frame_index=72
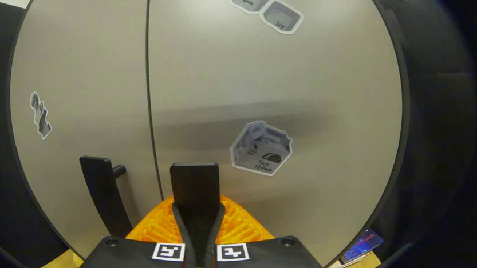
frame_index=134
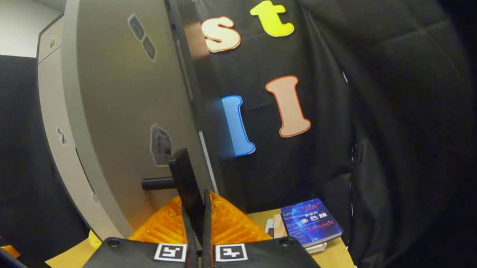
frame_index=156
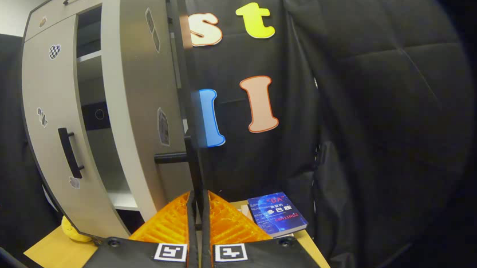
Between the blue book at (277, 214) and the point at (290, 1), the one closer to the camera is the blue book at (277, 214).
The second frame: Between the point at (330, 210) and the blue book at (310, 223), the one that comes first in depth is the blue book at (310, 223).
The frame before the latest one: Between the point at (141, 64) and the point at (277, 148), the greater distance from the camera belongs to the point at (277, 148).
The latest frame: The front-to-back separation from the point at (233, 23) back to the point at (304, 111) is 7.3 in.
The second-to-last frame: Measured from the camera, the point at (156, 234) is 3.2 in away.
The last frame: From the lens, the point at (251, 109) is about 36.7 in away.
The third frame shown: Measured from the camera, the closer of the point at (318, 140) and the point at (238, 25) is the point at (238, 25).
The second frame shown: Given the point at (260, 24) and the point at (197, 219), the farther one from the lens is the point at (260, 24).
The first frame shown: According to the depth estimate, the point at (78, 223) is 5.8 in from the camera.
